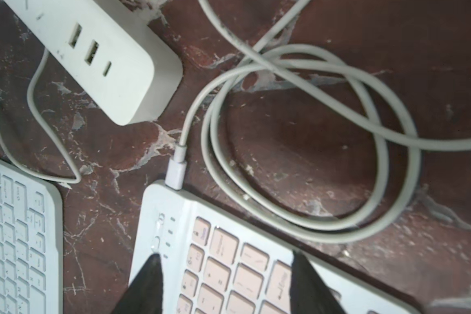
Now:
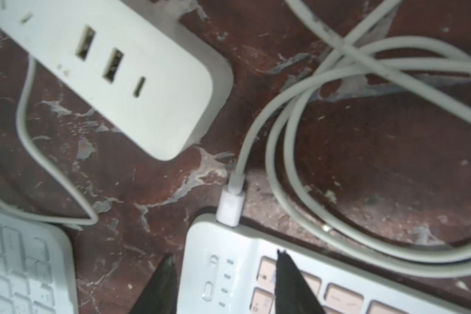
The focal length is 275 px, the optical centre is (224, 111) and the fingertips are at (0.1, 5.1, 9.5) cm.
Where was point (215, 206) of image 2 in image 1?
[165, 173]
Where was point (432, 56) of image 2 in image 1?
[318, 60]
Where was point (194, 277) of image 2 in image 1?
[146, 232]
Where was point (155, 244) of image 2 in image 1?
[123, 204]
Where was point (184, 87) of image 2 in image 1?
[135, 70]
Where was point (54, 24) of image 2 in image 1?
[56, 21]
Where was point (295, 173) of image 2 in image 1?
[220, 148]
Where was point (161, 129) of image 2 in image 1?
[119, 102]
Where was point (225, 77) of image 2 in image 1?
[170, 67]
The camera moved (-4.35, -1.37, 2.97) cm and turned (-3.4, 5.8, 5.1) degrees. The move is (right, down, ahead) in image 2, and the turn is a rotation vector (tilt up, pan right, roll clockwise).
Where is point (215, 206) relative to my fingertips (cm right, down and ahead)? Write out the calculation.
In image 1: (165, 173)
Lens distortion: small
Without the rotation = (165, 173) rotated by (3.4, -5.8, -5.1) degrees = (141, 164)
Disparity in x = 141 − 215 = -74 px
Pixels from centre = 141 − 224 = -83 px
Depth = (focal length × move right − pixels from centre × move ahead) ÷ disparity = (275 × (-4.35) − (-83) × 2.97) ÷ (-74) = (-1196.25 − (-246.51)) ÷ (-74) = -949.74 ÷ (-74) = 12.8 cm
Right of the camera ≈ -0.4 cm
Down from the camera ≈ 4.2 cm
Offset = (right, down, depth) − fingertips = (-0.4, 4.2, 12.8) − (0.1, 5.1, 9.5) = (-0.5, -0.9, 3.3) cm
Between the fingers? no
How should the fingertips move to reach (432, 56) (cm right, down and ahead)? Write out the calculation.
In image 1: (318, 60)
Lens distortion: small
Without the rotation = (318, 60) rotated by (3.4, -5.8, -5.1) degrees = (283, 38)
Disparity in x = 283 − 432 = -149 px
Pixels from centre = 283 − 224 = 59 px
Depth = (focal length × move right − pixels from centre × move ahead) ÷ disparity = (275 × (-4.35) − 59 × 2.97) ÷ (-149) = (-1196.25 − 175.23) ÷ (-149) = -1371.48 ÷ (-149) = 9.2 cm
Right of the camera ≈ 7.0 cm
Down from the camera ≈ -1.7 cm
Offset = (right, down, depth) − fingertips = (7.0, -1.7, 9.2) − (0.1, 5.1, 9.5) = (6.9, -6.8, -0.3) cm
Between the fingers? no
